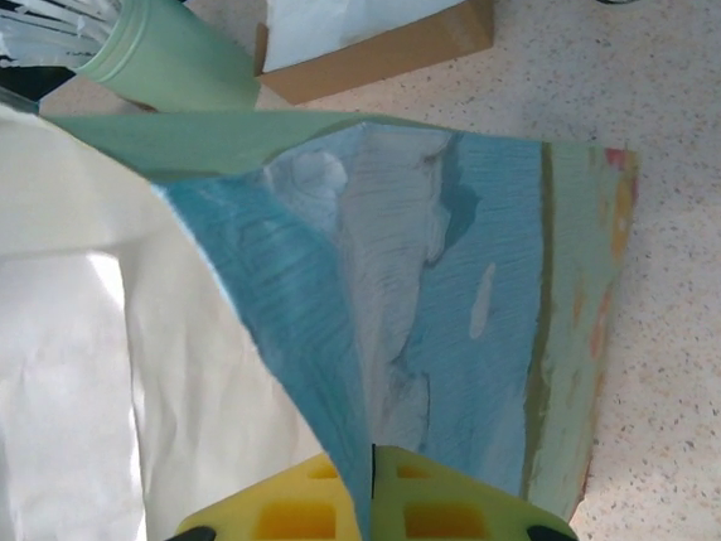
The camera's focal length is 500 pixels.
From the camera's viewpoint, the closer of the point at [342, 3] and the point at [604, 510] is the point at [604, 510].
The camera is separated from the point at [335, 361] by 63 mm.
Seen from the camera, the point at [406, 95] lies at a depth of 434 mm.
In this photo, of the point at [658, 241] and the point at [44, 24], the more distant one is the point at [44, 24].
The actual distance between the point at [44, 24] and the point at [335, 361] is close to 495 mm.
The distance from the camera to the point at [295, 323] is 60 mm.
